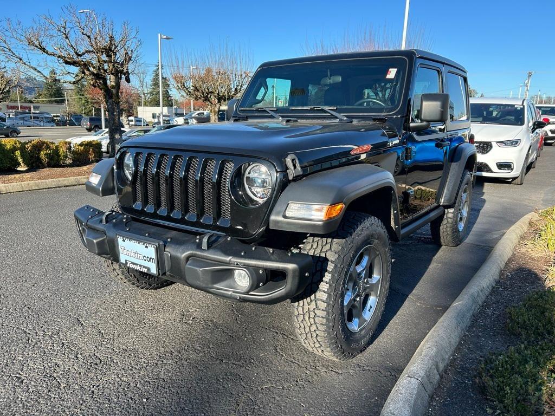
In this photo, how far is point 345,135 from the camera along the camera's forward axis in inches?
110

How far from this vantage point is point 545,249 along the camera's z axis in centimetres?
439

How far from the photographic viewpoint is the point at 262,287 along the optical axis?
7.48 feet

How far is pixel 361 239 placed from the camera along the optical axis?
8.34 feet

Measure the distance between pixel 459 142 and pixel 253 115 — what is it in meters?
2.38

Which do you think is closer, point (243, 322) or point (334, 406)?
point (334, 406)

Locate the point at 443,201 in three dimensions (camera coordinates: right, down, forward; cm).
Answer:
(170, -7, 430)

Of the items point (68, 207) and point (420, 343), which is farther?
point (68, 207)

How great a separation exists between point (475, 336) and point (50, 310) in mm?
3156

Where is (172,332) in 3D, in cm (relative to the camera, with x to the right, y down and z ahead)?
(-75, 89, 300)

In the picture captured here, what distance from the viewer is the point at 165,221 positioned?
8.75 feet

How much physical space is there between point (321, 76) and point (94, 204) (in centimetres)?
479

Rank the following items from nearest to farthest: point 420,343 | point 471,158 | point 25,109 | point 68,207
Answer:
point 420,343, point 471,158, point 68,207, point 25,109

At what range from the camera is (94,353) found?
2.73 meters

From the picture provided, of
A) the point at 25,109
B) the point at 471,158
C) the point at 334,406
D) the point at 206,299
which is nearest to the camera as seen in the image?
the point at 334,406

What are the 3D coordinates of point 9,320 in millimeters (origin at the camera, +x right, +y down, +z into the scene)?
(-1965, 829, 3082)

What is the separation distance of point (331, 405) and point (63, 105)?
89.4m

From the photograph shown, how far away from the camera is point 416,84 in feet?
11.8

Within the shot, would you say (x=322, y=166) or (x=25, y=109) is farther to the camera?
(x=25, y=109)

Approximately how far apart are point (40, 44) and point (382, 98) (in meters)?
10.3

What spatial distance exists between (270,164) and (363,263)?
37.9 inches

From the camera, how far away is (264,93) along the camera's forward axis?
4.11m

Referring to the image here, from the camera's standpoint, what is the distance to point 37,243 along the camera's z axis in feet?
15.7
